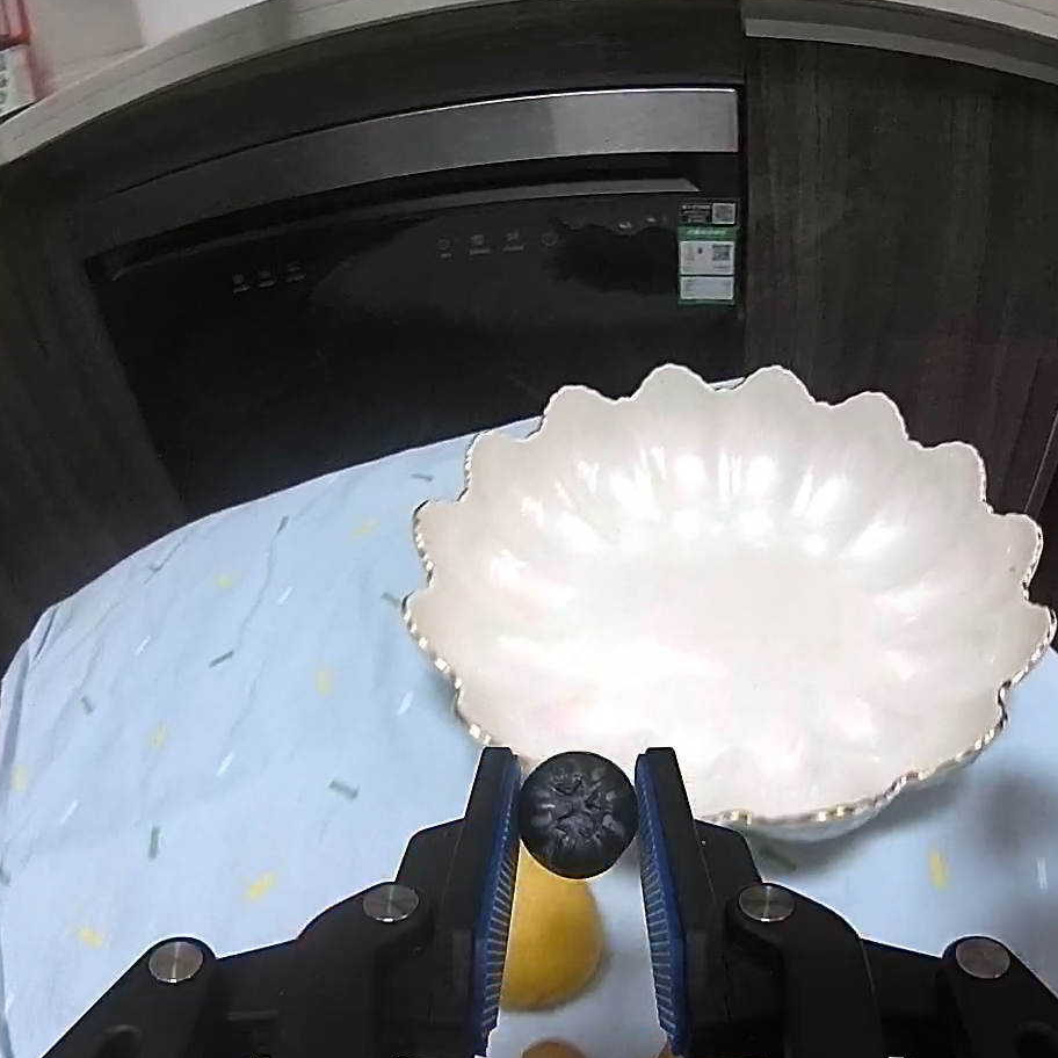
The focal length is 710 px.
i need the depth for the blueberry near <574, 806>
0.115 m
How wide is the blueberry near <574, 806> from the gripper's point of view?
0.021 m
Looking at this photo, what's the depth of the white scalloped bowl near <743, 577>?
0.363 m
